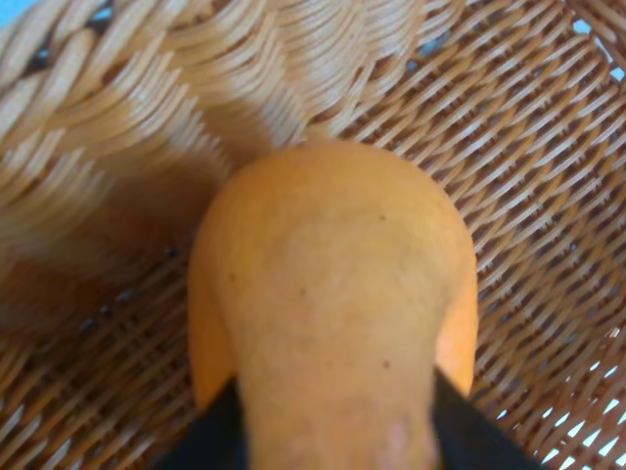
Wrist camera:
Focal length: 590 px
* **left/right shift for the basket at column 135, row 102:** left 33 mm
